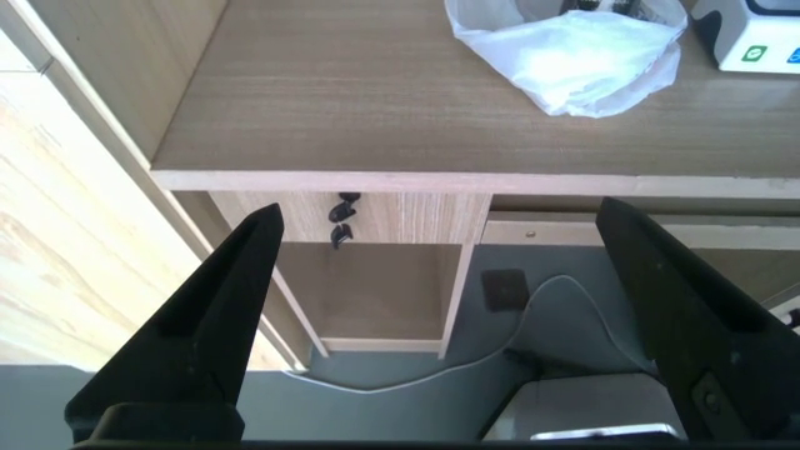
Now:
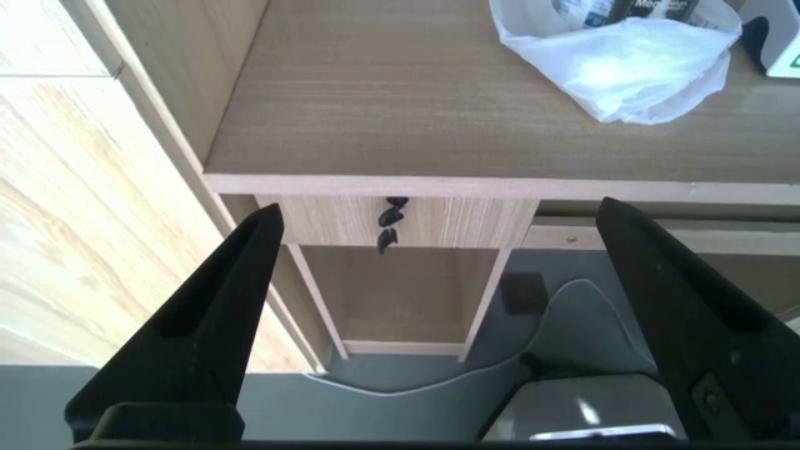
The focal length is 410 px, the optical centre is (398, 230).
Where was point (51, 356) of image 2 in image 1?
[28, 357]
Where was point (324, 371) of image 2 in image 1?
[304, 369]
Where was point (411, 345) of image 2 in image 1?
[389, 342]
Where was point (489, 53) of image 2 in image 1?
[443, 47]
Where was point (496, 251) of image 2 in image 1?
[459, 247]
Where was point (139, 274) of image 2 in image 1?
[101, 272]
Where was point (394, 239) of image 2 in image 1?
[348, 235]
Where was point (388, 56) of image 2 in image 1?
[344, 52]
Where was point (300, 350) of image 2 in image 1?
[275, 348]
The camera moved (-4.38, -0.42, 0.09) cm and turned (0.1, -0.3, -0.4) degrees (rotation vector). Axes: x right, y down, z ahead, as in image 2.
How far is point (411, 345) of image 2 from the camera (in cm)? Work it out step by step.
Same point in image 1: (389, 342)
Lens distortion: small
With the camera's turn undone = (389, 342) rotated by (-0.1, 0.3, 0.4) degrees = (390, 343)
Disparity in x = 390 - 411 = -21 px
Pixels from centre = 390 - 398 = -8 px
Depth = (focal length * move right - pixels from centre * move ahead) / disparity = (410 * (-4.38) - (-8) * 0.09) / (-21) = (-1795.8 - (-0.72)) / (-21) = -1795.08 / (-21) = 85.5 cm
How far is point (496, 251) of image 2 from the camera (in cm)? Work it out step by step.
Same point in image 1: (459, 247)
Lens distortion: small
With the camera's turn undone = (459, 247) rotated by (-0.1, 0.3, 0.4) degrees = (461, 248)
Disparity in x = 461 - 496 = -35 px
Pixels from centre = 461 - 398 = 63 px
Depth = (focal length * move right - pixels from centre * move ahead) / disparity = (410 * (-4.38) - 63 * 0.09) / (-35) = (-1795.8 - 5.67) / (-35) = -1801.47 / (-35) = 51.5 cm
